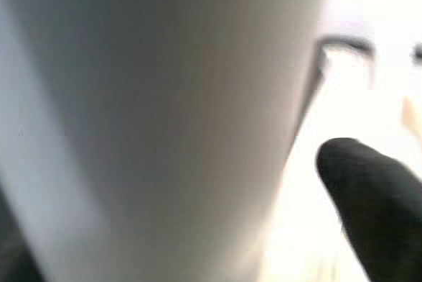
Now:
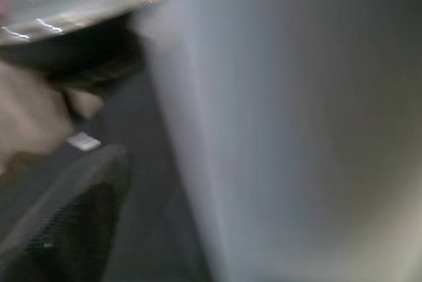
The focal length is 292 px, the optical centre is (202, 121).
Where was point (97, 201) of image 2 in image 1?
out of view
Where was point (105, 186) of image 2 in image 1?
out of view
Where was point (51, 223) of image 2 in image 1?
out of view
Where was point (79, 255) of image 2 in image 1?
out of view
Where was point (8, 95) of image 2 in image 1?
out of view
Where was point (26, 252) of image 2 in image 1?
out of view
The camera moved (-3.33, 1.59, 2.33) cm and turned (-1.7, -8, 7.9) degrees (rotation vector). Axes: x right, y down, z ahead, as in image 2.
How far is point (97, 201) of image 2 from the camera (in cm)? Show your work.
In image 1: out of view, so can't triangulate
Estimated depth ≈ 7.3 cm
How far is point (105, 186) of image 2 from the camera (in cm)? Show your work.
In image 1: out of view, so can't triangulate
Estimated depth ≈ 7.5 cm
